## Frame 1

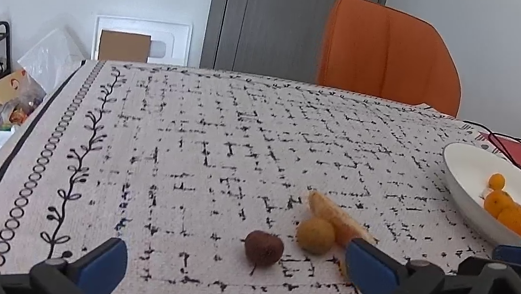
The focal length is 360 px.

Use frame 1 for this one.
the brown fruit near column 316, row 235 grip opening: 2.8 cm
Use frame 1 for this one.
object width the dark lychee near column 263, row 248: 2.6 cm
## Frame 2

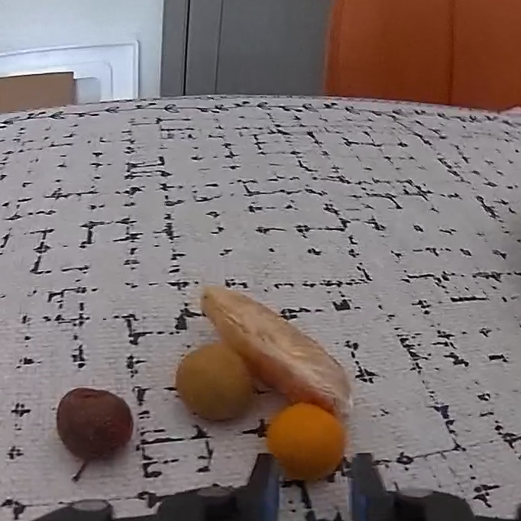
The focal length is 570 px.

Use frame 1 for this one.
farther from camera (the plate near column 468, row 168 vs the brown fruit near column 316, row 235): the plate
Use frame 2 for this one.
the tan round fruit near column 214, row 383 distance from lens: 18.5 cm
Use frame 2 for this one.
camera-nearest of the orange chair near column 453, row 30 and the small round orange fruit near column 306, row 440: the small round orange fruit
